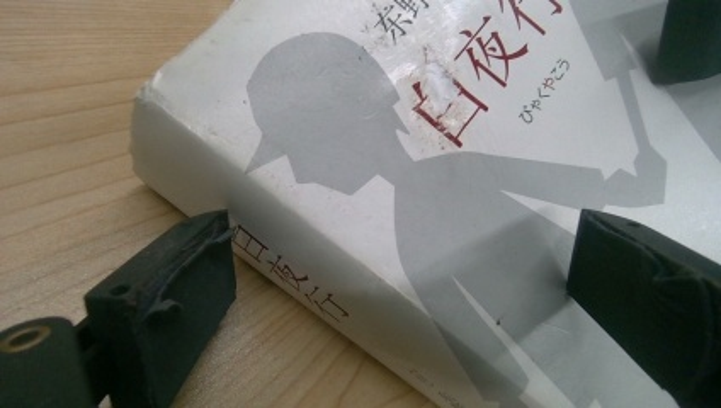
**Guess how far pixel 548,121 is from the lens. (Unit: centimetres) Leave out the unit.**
10.0

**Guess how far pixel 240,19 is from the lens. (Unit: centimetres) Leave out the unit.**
8.6

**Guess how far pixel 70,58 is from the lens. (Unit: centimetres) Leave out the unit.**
12.5

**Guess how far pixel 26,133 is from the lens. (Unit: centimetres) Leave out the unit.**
10.7

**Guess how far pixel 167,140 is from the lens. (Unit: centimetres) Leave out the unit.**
8.3

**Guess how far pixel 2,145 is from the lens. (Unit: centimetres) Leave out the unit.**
10.3

